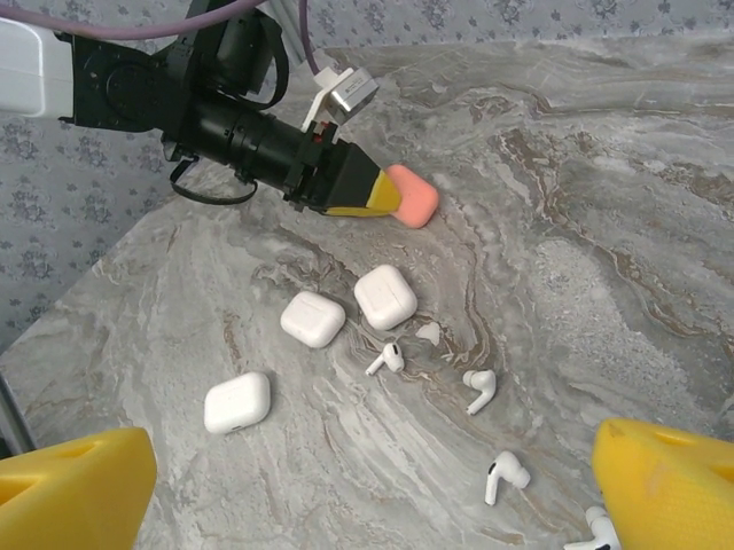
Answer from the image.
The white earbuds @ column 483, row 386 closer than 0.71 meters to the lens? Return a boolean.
True
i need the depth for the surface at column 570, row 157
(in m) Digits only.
0.413
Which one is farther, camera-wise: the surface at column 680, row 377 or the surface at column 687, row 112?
surface at column 687, row 112
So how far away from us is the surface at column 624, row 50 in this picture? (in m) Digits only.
0.476
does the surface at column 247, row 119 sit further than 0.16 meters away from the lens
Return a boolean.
True
